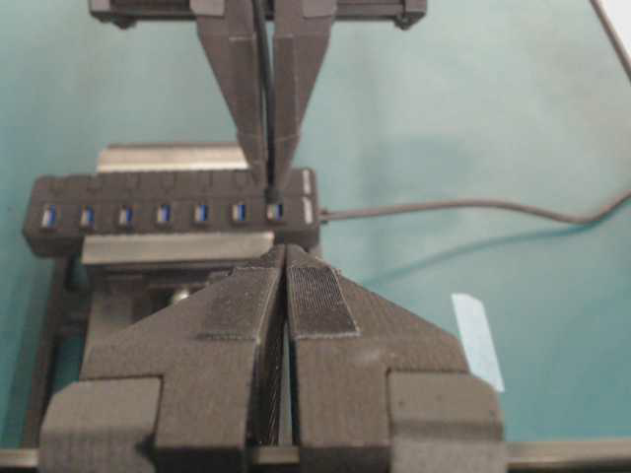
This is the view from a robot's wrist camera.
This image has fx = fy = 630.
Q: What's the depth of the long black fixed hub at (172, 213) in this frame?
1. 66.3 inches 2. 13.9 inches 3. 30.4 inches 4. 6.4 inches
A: 2
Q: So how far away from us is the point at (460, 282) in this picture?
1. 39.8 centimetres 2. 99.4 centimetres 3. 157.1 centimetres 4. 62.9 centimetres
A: 1
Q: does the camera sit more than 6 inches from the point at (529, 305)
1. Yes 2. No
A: 1
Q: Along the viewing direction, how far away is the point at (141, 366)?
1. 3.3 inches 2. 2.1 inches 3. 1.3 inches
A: 1
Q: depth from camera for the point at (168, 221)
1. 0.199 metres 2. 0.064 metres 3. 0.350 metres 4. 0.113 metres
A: 3
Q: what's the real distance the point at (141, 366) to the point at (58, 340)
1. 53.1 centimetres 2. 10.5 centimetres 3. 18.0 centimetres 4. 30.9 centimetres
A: 4
